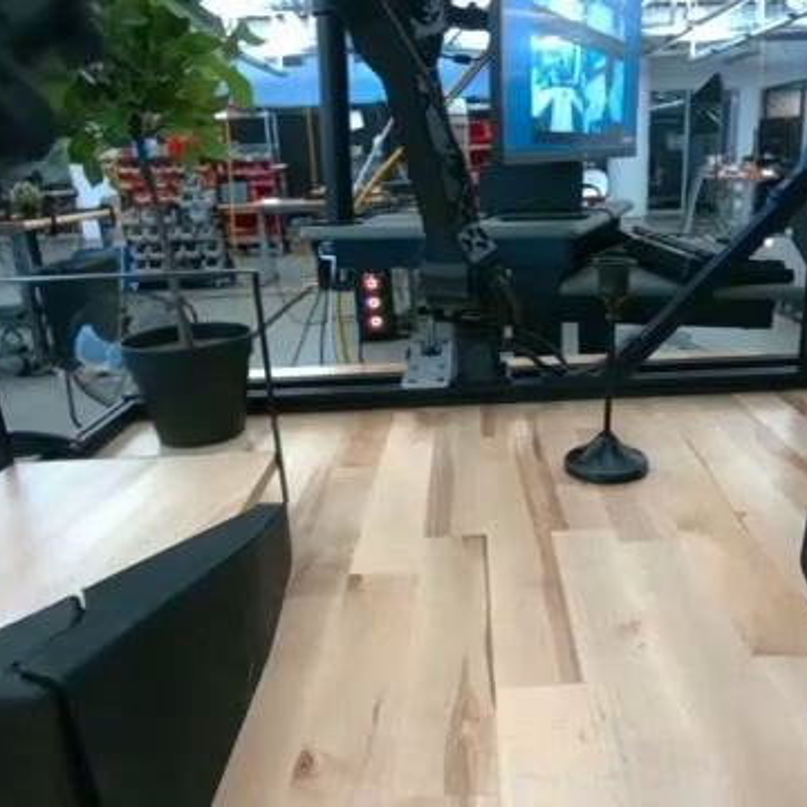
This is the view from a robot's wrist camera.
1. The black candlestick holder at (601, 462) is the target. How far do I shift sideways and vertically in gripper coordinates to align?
right: 7.5 cm, down: 16.8 cm
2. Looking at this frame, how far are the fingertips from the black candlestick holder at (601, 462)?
44.4 cm
